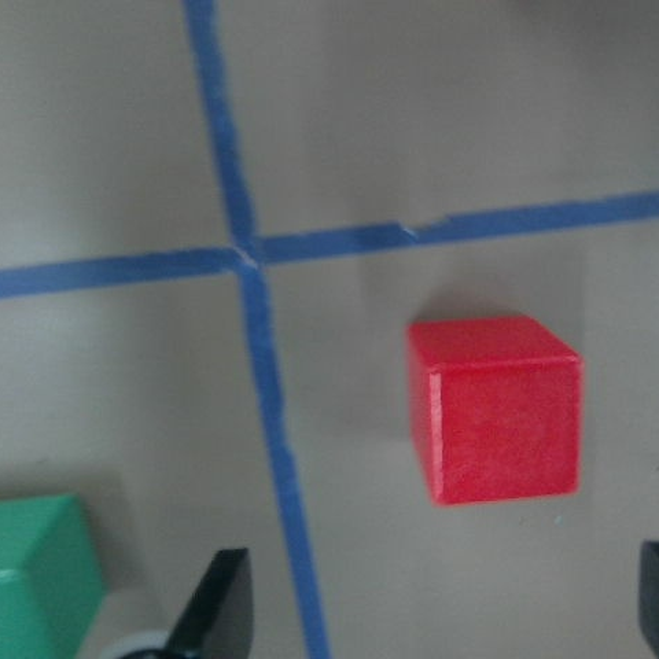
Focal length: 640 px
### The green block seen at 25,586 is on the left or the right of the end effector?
Left

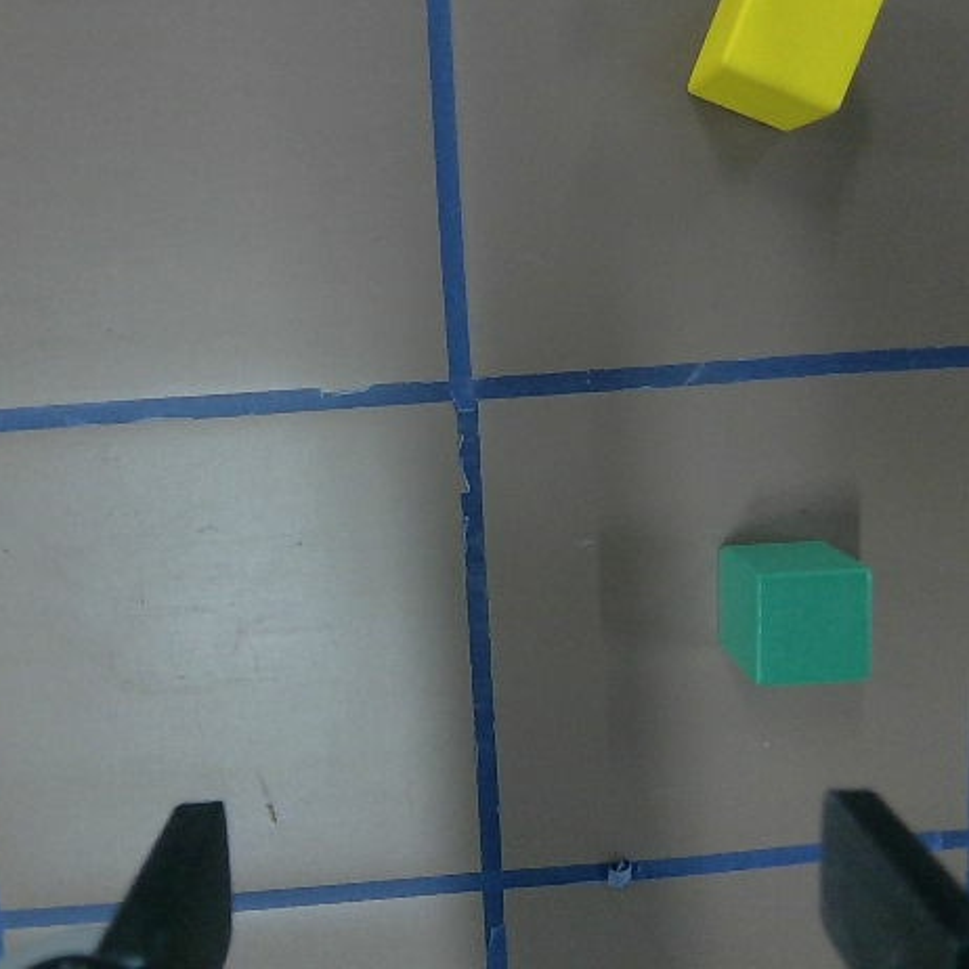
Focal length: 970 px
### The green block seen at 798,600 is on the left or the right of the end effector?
Right

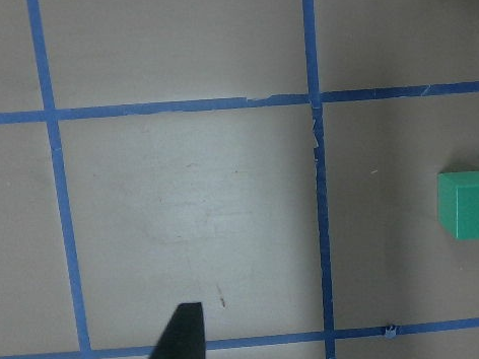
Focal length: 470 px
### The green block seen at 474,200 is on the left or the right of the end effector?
Right

